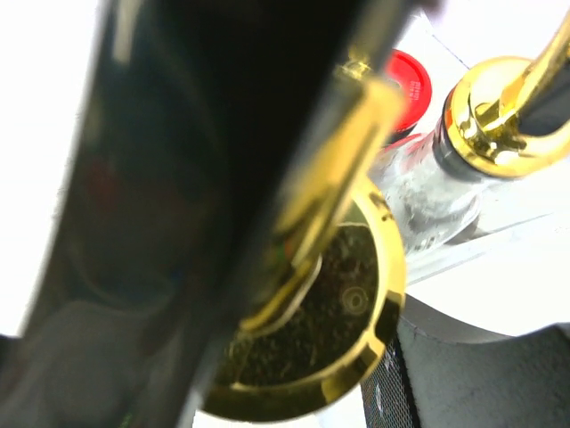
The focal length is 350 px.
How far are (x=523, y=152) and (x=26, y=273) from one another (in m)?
0.42

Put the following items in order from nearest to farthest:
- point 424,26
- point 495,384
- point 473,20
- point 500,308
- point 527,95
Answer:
point 495,384 < point 527,95 < point 500,308 < point 473,20 < point 424,26

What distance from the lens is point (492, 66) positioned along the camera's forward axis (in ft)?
0.32

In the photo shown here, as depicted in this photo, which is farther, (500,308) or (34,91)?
(34,91)

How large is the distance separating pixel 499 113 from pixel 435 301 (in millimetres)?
283

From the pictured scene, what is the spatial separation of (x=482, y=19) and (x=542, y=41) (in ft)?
0.22

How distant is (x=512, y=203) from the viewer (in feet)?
1.18

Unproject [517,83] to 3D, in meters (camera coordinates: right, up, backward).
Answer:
(0.061, 0.034, -0.090)

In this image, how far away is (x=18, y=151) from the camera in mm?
384

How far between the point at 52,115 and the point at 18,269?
0.17 m

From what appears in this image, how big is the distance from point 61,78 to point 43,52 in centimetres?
4.5

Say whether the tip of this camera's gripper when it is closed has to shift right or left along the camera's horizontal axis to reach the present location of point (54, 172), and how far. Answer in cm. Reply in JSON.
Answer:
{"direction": "left", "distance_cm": 24.9}

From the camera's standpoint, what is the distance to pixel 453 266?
13.56 inches

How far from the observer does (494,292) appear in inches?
13.39

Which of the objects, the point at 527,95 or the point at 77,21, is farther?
the point at 77,21

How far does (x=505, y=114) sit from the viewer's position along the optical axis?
3.63 inches

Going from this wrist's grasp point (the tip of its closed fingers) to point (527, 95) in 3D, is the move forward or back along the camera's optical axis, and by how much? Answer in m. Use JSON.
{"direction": "back", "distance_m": 0.063}

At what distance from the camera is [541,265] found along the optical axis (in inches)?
13.61

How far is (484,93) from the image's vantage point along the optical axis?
0.10m

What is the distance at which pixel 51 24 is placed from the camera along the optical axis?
422mm

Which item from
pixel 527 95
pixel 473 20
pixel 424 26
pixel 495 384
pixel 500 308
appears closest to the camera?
pixel 495 384

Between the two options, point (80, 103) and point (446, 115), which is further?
point (80, 103)

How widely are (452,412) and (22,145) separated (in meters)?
0.48

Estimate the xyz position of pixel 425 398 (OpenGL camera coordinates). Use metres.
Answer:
(0.012, -0.015, -0.029)

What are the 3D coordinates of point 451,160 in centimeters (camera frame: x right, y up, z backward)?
(5.4, 1.8, -11.1)

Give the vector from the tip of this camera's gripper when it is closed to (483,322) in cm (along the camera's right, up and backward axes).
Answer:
(19.5, -8.3, -18.5)

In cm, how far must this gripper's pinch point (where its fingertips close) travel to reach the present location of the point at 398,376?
12.0
